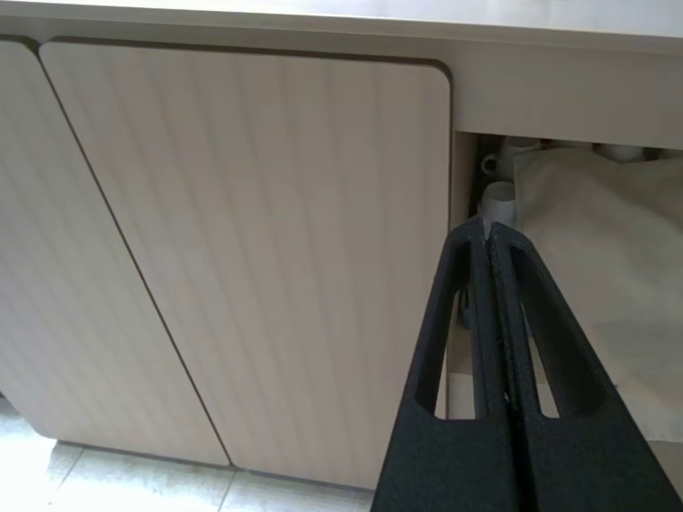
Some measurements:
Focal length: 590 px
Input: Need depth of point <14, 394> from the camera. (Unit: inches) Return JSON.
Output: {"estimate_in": 46.4}
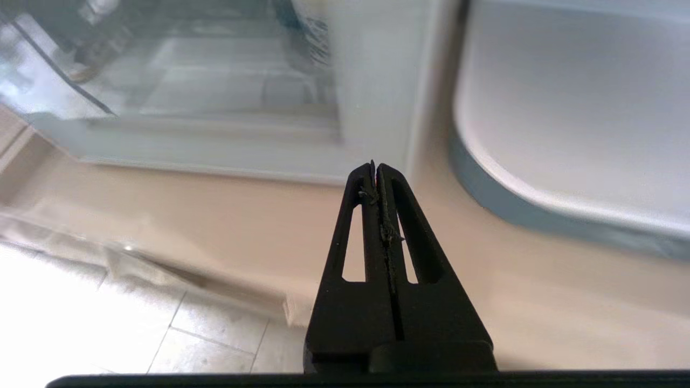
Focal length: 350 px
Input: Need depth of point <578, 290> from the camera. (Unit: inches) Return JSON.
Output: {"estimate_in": 12.8}
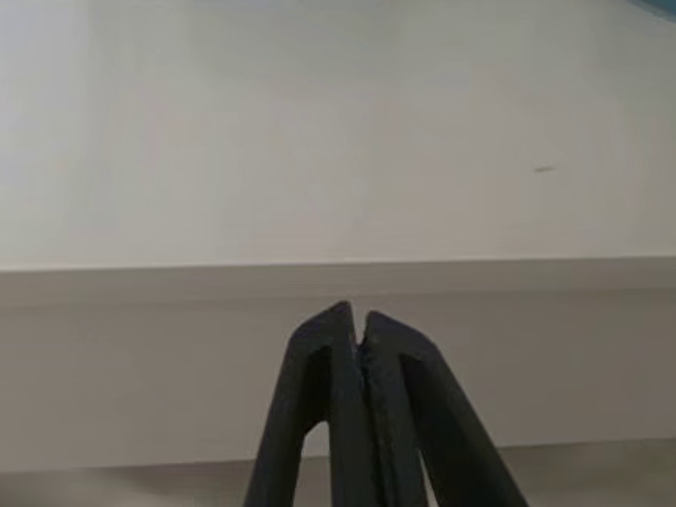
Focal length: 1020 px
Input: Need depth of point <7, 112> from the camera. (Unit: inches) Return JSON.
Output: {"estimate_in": 16.0}
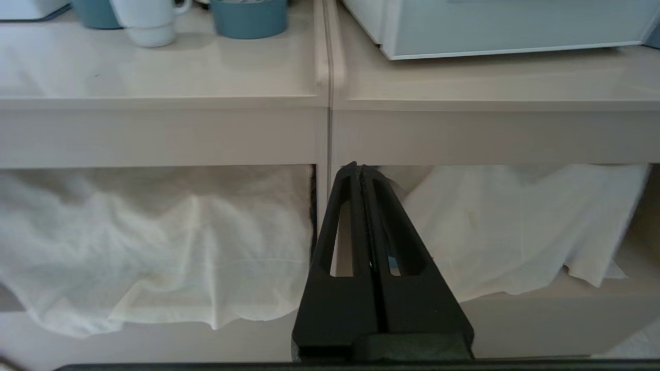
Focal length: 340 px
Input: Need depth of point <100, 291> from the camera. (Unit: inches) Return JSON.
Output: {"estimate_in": 28.3}
